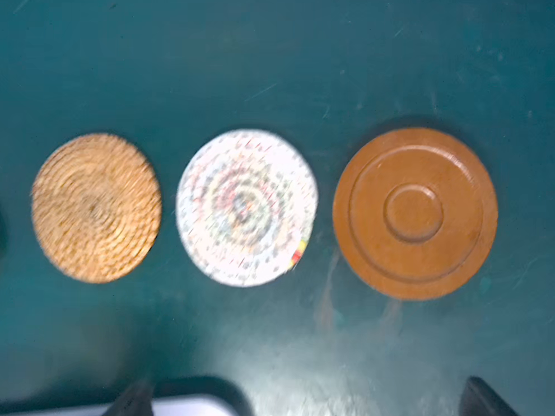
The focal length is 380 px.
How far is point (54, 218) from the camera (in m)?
0.300
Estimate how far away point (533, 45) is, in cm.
25.8
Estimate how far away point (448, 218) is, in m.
0.258
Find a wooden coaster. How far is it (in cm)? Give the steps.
Location: (95, 195)
Edge pixels: (94, 134), (98, 282)
Apparent span = √((98 - 94)² + (282 - 134)²) = 148 px
Physical span ≈ 10.9 cm
Distance = focal length · physical span / apparent span = 380 · 10.9 / 148 = 28.0 cm
